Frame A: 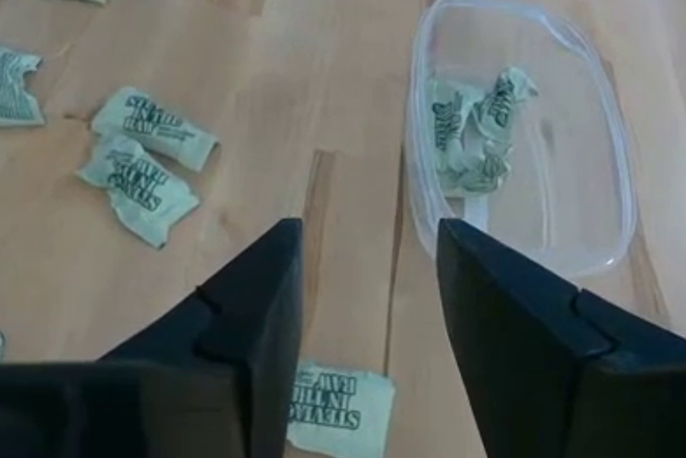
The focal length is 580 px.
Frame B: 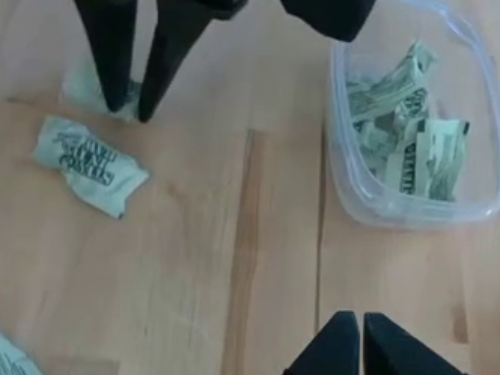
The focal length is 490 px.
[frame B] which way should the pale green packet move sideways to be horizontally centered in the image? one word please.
Right.
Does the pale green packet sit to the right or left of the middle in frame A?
Left.
